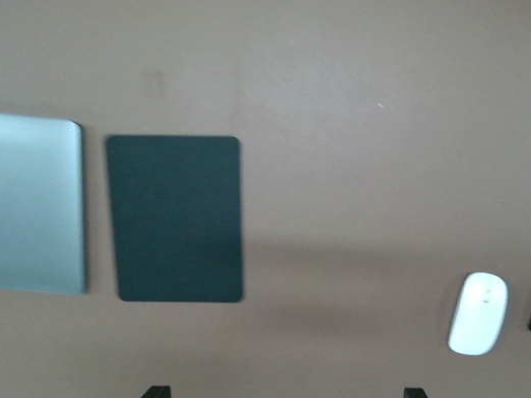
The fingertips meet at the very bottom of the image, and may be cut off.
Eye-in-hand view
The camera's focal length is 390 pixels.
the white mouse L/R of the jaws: right
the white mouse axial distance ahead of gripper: 33 cm
